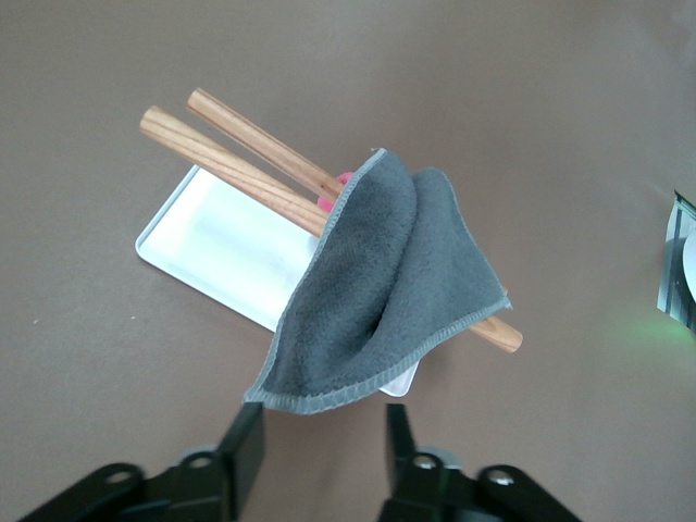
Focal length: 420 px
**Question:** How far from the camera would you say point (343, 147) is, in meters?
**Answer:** 0.398 m

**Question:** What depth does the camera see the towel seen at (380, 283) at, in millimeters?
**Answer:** 194 mm

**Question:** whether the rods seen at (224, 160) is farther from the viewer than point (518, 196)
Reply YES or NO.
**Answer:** NO

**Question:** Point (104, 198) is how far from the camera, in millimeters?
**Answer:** 309 mm

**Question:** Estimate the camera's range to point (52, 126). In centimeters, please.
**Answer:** 31.1 cm

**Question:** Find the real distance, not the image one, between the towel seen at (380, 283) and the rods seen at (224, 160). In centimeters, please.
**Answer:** 9.9 cm

